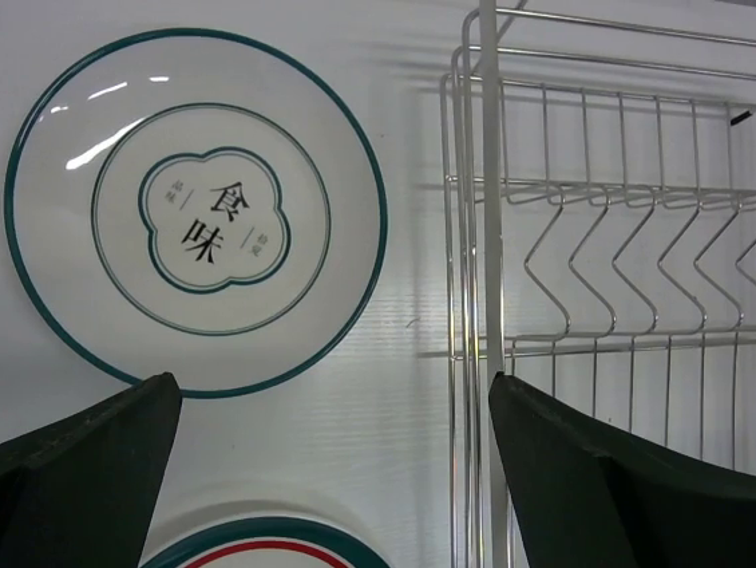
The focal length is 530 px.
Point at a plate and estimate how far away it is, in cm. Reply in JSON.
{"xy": [197, 200], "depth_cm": 29.8}
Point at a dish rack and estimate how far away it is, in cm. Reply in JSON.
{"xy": [622, 237], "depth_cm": 37.3}
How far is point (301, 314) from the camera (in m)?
0.31
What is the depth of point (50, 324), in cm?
26.9
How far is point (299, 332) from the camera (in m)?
0.31
